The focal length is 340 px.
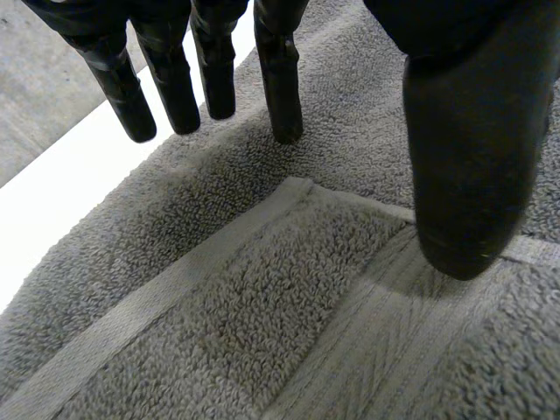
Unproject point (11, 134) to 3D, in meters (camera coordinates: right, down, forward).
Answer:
(-0.387, -0.113, 0.490)

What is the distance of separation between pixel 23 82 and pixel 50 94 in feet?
0.12

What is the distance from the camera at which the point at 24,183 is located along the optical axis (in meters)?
0.45

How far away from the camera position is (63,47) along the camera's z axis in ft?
1.72

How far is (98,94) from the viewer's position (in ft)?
1.87

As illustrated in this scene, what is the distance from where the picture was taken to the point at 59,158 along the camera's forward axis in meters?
0.46

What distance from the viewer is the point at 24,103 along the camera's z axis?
1.628 feet

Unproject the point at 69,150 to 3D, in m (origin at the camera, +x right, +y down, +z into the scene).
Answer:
(-0.287, -0.086, 0.463)

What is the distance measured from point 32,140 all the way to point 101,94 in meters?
0.13

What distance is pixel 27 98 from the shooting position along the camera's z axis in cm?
49.8

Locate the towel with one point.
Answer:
(302, 187)

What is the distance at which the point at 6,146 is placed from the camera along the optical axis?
1.598 ft

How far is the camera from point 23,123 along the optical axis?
1.634ft
